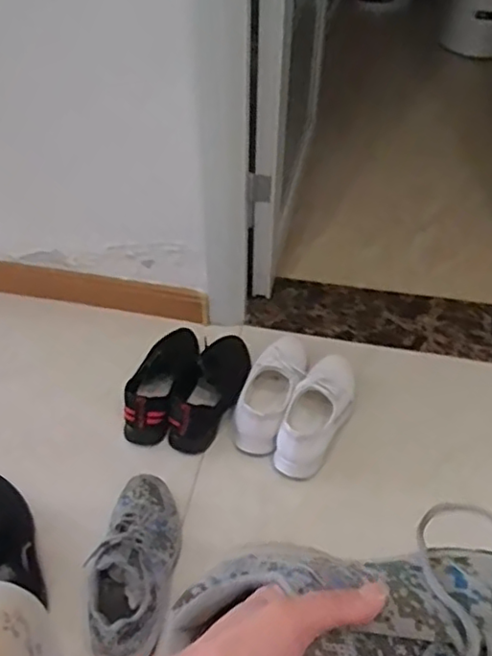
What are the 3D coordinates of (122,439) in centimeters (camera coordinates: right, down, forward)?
(-21.1, 19.1, 106.3)

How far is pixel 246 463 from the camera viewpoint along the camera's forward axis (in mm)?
1037

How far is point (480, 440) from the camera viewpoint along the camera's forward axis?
1114mm

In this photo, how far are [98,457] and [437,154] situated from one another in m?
1.18

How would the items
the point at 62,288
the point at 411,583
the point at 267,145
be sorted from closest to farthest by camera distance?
the point at 411,583 < the point at 267,145 < the point at 62,288

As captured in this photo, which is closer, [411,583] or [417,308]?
[411,583]

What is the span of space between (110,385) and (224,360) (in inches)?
8.30

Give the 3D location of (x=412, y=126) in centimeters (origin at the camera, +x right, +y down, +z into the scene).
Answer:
(45.3, -54.6, 184.8)

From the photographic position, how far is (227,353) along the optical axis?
115.6 cm

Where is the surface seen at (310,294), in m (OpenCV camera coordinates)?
(0.129, -0.064, 1.318)

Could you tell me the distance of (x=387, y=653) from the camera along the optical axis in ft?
1.05

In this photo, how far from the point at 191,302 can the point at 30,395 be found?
1.171ft

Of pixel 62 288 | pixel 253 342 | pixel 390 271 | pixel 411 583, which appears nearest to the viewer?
pixel 411 583

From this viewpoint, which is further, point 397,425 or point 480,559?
point 397,425

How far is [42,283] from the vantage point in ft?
4.41

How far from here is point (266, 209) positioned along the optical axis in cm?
118.3

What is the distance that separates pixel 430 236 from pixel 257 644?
1333 millimetres

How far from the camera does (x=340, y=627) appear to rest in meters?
0.33

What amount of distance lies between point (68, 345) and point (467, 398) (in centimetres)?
75.4

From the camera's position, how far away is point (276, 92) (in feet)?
3.45

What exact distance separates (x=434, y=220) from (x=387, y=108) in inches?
22.65

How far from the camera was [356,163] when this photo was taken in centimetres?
170.9
